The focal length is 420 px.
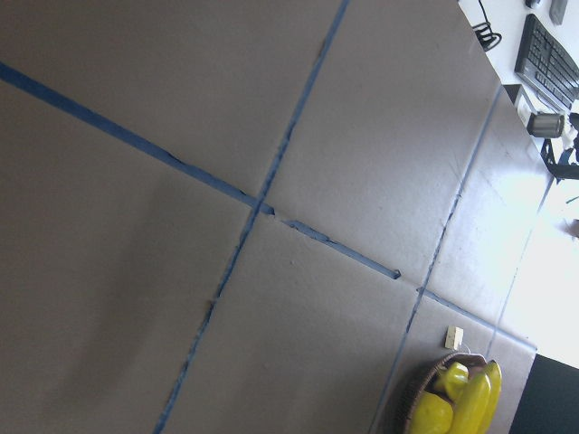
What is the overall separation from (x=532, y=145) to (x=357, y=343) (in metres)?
0.63

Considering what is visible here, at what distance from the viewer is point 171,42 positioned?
0.34 m

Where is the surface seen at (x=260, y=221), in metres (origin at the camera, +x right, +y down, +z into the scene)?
(-0.031, 0.003, 0.437)

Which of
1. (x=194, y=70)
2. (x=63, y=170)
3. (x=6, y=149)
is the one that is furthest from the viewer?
(x=194, y=70)

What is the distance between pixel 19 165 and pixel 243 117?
0.625 ft

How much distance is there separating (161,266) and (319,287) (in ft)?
0.71

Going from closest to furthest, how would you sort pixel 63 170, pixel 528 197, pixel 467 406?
pixel 63 170 < pixel 467 406 < pixel 528 197

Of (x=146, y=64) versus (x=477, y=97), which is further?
(x=477, y=97)

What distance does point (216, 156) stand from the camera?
15.27 inches

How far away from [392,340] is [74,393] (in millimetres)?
469

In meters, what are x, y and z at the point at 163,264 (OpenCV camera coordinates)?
(-0.112, 0.040, 0.372)

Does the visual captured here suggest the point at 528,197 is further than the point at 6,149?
Yes

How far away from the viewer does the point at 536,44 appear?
101.5 cm

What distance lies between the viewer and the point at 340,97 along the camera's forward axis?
1.583 ft

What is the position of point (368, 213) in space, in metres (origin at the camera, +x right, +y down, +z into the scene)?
(0.105, -0.007, 0.560)

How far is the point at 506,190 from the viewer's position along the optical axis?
856 millimetres

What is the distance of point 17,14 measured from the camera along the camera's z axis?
0.883 feet

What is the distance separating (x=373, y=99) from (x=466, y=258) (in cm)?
41.5

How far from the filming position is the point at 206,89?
368 millimetres

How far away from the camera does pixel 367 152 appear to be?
1.753 feet

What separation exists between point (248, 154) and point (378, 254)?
0.27 metres

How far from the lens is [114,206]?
33.3 centimetres

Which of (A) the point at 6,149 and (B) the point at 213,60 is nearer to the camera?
(A) the point at 6,149
